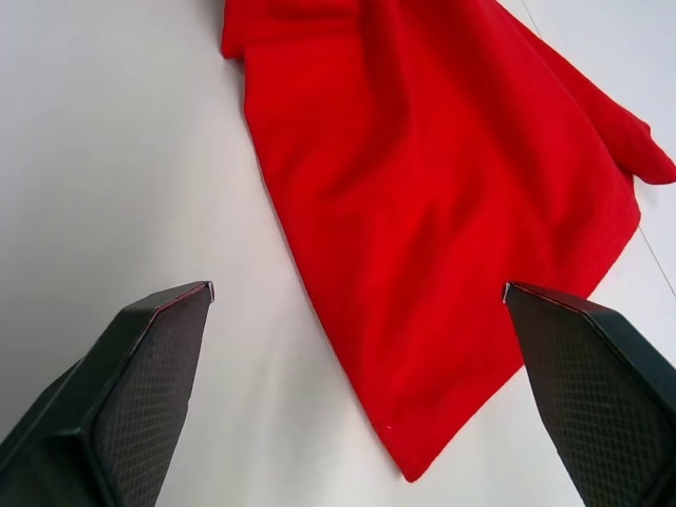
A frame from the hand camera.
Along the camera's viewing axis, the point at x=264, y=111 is 172 millimeters out.
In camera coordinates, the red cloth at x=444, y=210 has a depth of 189 millimeters.
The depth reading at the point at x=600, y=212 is 226 millimeters.
